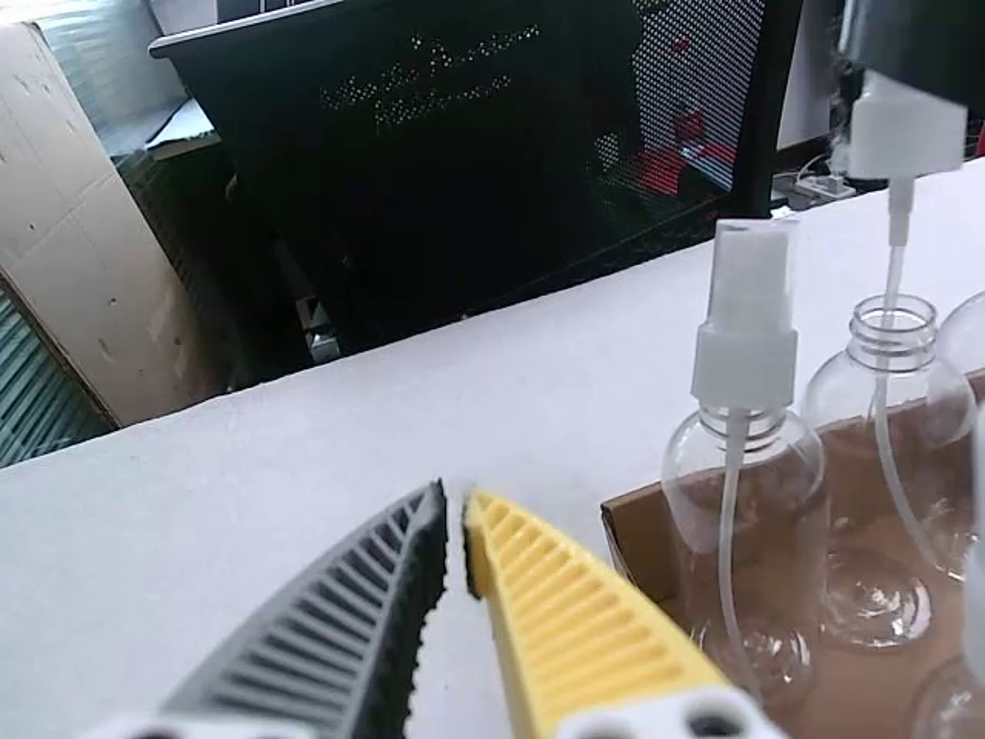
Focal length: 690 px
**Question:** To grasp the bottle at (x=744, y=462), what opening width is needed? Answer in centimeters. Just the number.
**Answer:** 4.0

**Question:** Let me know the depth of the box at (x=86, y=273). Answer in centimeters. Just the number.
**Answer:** 112.1

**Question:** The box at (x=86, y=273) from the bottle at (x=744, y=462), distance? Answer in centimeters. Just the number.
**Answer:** 120.1

